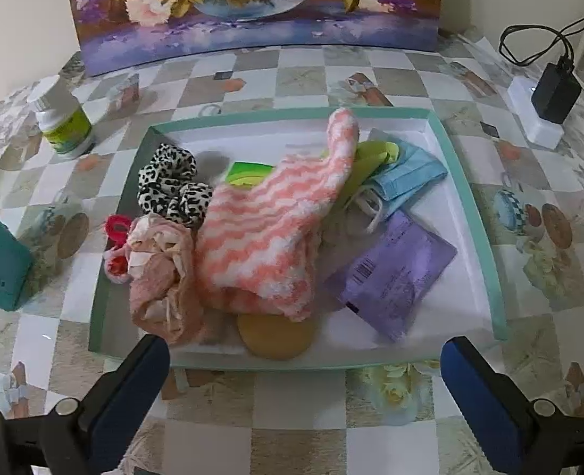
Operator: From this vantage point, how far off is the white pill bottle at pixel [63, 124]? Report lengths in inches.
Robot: Around 11.7 inches
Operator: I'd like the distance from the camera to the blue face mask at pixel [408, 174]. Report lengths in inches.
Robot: Around 10.1 inches
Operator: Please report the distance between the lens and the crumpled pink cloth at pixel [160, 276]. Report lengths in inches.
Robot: Around 7.5 inches
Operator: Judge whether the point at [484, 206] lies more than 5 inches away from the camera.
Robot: Yep
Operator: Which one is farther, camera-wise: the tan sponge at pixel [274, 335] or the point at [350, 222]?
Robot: The point at [350, 222]
